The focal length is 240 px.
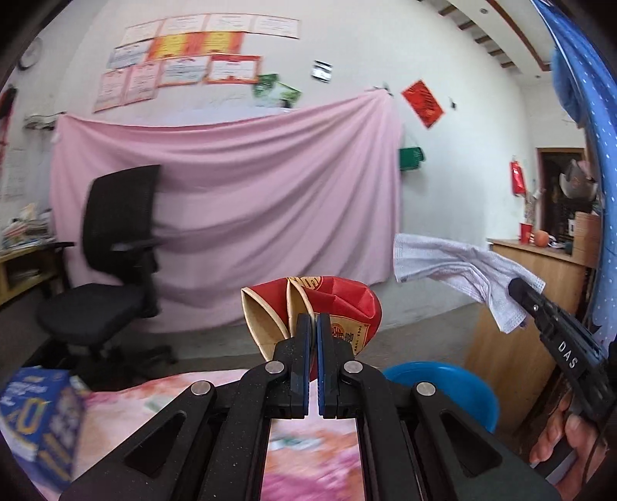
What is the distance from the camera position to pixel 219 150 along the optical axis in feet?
2.904

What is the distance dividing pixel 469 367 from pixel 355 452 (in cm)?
80.7

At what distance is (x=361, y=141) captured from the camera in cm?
110.2

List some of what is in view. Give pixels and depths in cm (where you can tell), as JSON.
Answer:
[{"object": "blue box", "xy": [38, 421]}, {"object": "pink flowered table", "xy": [312, 451], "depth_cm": 21.5}, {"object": "blue bin", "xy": [454, 381], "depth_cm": 38.5}]

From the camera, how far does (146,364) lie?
84.3 centimetres

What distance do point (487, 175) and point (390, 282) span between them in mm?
1449

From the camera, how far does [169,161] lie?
0.807 m

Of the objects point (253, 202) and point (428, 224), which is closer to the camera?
point (253, 202)

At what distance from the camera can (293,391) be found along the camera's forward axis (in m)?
0.070

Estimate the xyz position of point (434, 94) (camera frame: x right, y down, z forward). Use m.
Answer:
(0.937, -1.237, 1.261)

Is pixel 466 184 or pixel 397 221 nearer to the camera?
pixel 397 221

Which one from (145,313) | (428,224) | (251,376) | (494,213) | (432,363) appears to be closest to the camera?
(251,376)

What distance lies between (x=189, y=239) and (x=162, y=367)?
68.9 centimetres

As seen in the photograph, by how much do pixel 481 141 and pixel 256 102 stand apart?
6.249 feet

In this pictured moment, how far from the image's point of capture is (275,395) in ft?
0.227

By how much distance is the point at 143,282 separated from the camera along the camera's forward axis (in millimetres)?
601

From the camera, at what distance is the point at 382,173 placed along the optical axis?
115.1 cm

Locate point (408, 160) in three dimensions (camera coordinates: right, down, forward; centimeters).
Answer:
(54.0, -53.8, 112.6)
